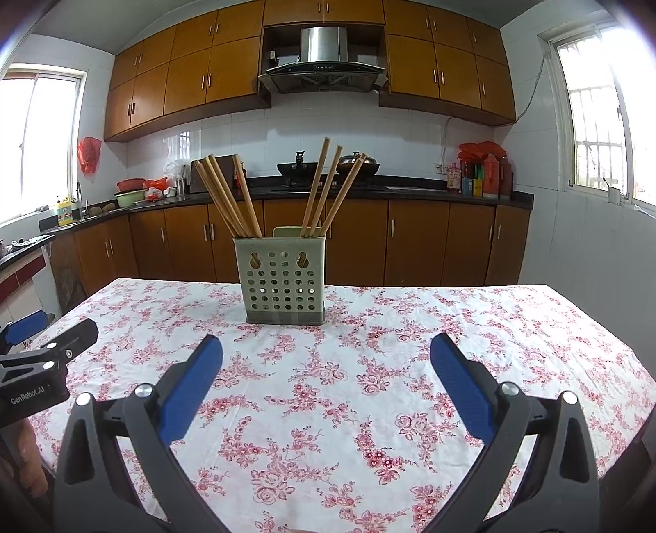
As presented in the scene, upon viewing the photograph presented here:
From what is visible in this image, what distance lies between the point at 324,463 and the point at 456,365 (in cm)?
16.8

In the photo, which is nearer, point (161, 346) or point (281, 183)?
point (161, 346)

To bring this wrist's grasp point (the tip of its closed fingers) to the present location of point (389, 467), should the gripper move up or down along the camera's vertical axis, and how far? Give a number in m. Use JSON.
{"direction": "down", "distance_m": 0.139}

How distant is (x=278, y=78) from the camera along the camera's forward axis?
1.35 meters

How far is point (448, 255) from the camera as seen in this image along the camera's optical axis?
154.7 centimetres

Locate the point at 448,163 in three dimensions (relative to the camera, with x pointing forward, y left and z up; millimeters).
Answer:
(1852, -1042, 890)

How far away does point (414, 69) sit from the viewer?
1.29 meters

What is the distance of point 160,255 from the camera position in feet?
5.15

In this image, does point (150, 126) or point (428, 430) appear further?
point (150, 126)

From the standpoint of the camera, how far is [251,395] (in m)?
0.25

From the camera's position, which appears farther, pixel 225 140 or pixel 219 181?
pixel 225 140

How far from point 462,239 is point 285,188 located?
1.23 m

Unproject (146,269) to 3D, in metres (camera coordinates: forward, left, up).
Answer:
(1.611, 1.418, -0.013)

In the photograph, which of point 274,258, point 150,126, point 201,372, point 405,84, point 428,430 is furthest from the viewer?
point 150,126

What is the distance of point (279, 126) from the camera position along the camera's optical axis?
179.4 cm

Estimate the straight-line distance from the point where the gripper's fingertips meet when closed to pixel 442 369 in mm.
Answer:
60

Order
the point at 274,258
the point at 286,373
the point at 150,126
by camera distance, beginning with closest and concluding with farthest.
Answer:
1. the point at 286,373
2. the point at 274,258
3. the point at 150,126

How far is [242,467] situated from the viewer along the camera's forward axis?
16.1 centimetres

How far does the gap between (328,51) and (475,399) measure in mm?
2016

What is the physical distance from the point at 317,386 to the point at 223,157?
81.32 inches

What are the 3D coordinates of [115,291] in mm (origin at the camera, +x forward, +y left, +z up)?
(460, 525, -60)

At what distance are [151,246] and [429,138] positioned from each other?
2372mm

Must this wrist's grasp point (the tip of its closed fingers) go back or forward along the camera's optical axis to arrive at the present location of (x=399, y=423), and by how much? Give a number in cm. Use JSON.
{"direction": "forward", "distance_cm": 8.2}

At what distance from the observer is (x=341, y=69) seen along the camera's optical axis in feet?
4.14

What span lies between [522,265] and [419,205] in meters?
1.04

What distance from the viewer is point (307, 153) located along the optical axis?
6.128ft

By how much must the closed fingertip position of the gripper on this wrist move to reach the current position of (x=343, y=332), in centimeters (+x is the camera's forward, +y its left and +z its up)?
(24.3, -2.4, -6.2)
